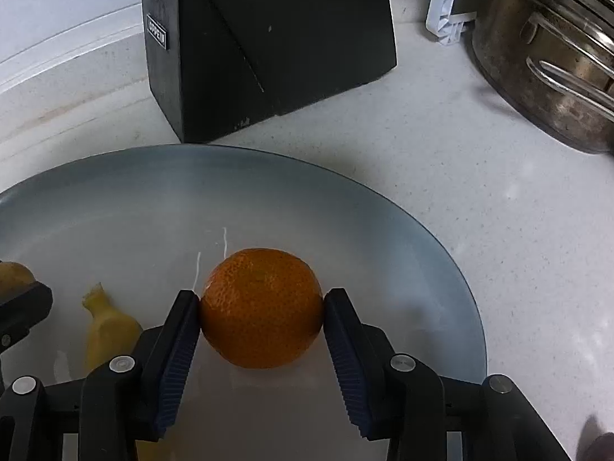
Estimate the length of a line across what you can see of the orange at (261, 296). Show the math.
Actual size ~ 4.4 cm
Edge pixels: (261, 248), (261, 369)
Size in the image = 369 - 248 = 121 px
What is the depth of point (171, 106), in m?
0.20
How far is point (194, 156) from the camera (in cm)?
17.4
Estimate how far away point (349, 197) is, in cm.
15.5
